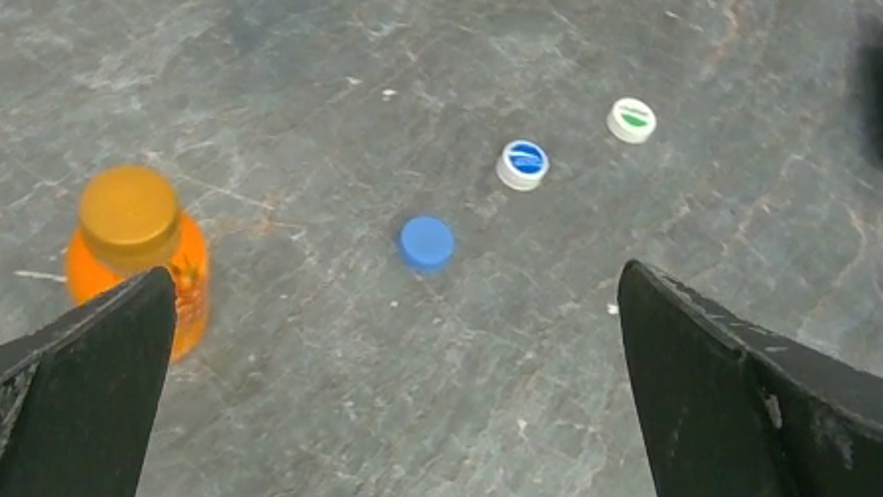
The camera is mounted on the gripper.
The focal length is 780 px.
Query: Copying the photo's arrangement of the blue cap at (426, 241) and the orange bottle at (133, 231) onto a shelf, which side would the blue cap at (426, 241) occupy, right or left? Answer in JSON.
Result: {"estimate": "right"}
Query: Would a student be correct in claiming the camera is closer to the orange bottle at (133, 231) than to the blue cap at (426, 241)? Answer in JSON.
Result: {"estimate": "yes"}
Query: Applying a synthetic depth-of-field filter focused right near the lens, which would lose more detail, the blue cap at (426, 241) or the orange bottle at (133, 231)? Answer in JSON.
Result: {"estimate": "the blue cap"}
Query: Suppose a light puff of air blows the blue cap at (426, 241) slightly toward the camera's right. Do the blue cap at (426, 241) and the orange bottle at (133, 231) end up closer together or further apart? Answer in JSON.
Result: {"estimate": "further apart"}
